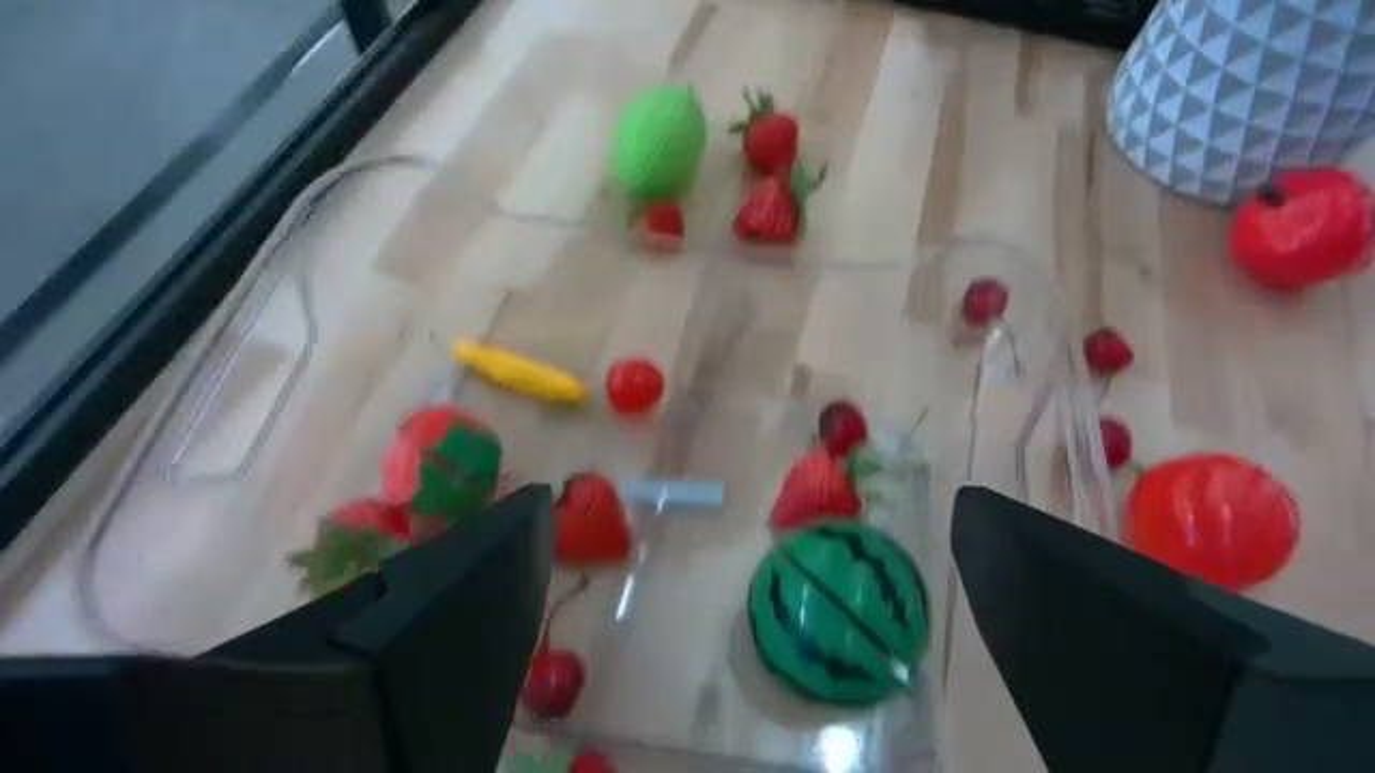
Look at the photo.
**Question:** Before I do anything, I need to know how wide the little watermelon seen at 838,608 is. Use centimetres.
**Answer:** 5.8 centimetres

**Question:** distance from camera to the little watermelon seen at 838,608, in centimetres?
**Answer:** 21.1 centimetres

